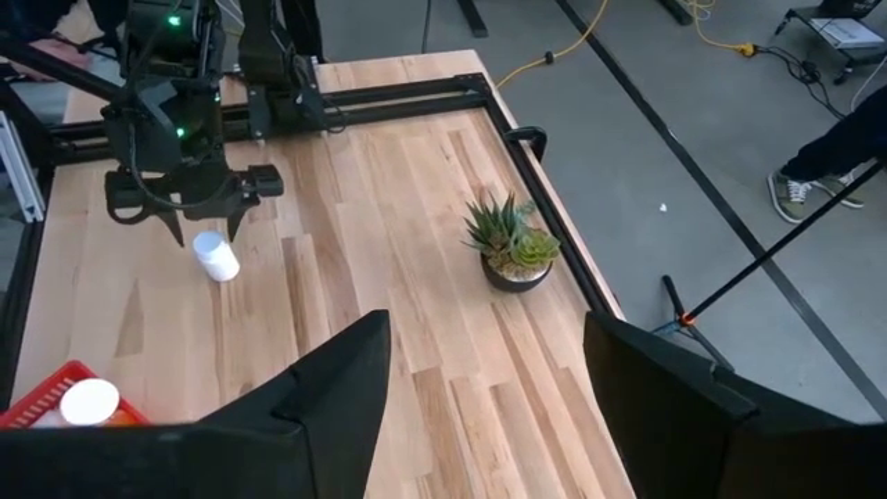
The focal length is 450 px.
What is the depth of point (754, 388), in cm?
6.8
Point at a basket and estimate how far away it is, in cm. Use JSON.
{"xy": [42, 401], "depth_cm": 46.6}
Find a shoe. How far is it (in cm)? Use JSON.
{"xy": [790, 191], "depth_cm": 208.4}
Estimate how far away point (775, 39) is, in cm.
283.1
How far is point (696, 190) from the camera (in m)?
2.029
